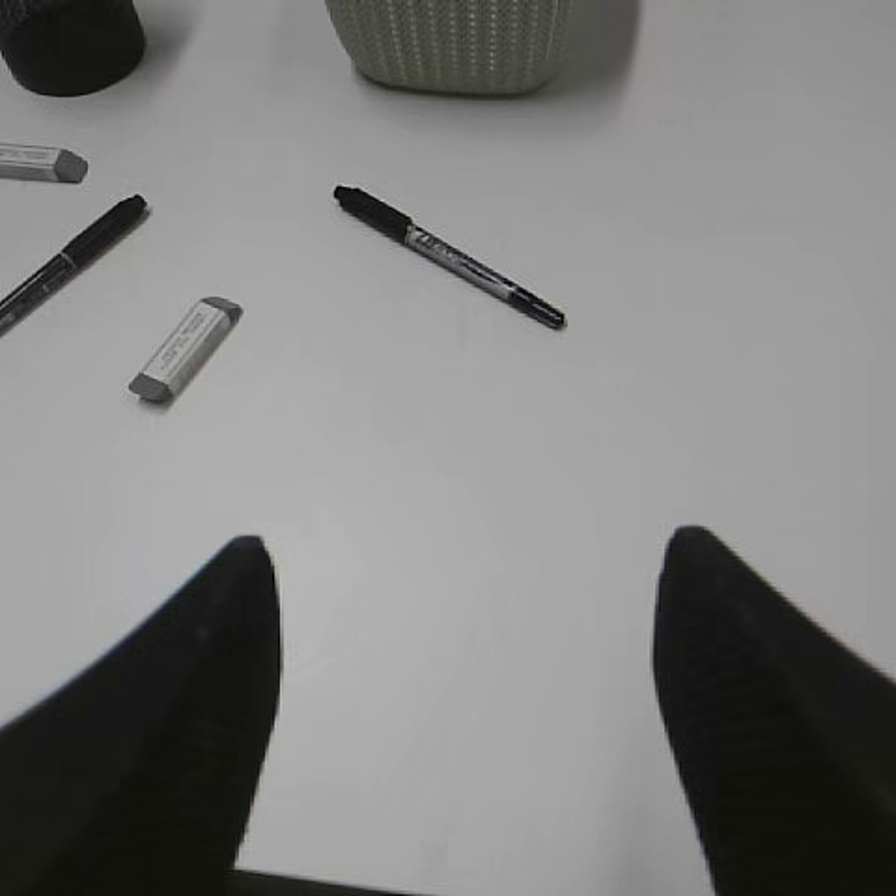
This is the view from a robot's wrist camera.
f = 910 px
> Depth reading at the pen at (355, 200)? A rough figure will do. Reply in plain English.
It's about 18 inches away.
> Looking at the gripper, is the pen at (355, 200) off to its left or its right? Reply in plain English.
Pretty sure it's left.
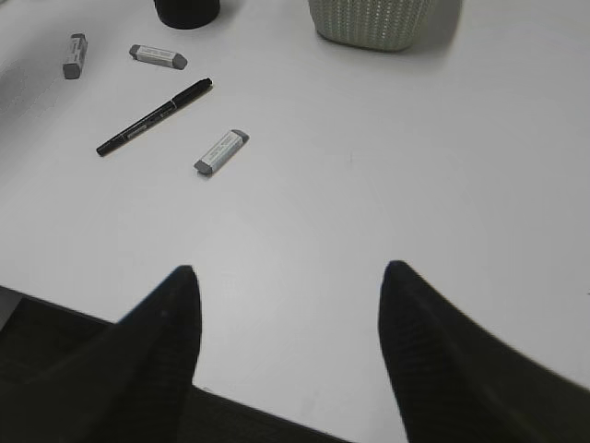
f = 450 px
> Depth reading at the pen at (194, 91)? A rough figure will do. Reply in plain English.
It's about 19 inches away.
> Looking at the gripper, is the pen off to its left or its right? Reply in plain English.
Pretty sure it's left.
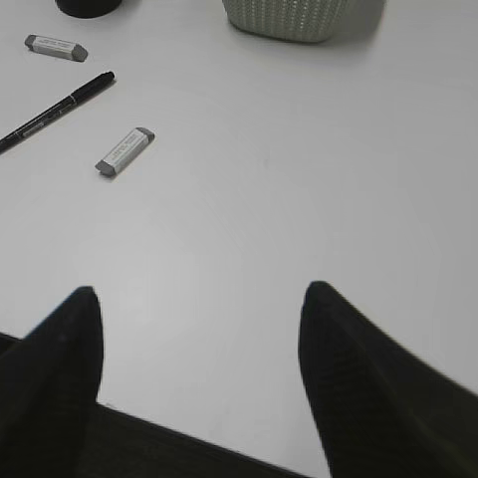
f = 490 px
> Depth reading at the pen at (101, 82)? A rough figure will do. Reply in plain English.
It's about 19 inches away.
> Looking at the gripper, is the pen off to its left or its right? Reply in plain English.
Pretty sure it's left.
